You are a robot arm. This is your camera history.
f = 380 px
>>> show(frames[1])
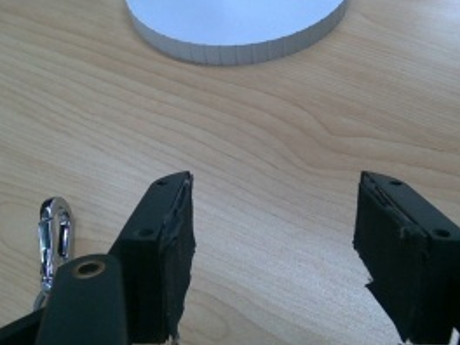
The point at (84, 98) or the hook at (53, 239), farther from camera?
The point at (84, 98), it's more distant.
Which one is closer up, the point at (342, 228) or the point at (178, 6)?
The point at (342, 228) is in front.
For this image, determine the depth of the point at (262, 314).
The point at (262, 314) sits about 163 millimeters away.
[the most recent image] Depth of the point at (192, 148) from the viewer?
I'd say 215 millimeters.
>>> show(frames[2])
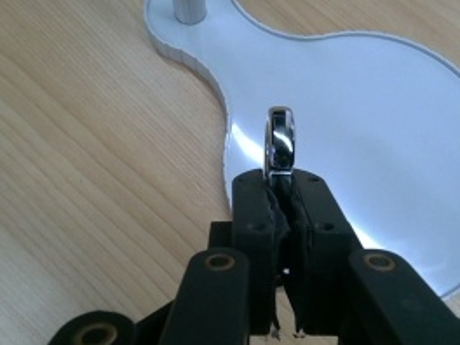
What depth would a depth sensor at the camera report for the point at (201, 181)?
Around 228 millimeters.
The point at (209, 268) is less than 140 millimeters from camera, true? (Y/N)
Y
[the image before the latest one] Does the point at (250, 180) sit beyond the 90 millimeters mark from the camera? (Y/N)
Y
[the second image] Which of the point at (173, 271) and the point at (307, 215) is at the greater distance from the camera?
The point at (173, 271), I'd say.
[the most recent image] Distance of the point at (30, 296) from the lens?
The point at (30, 296) sits about 214 millimeters away.
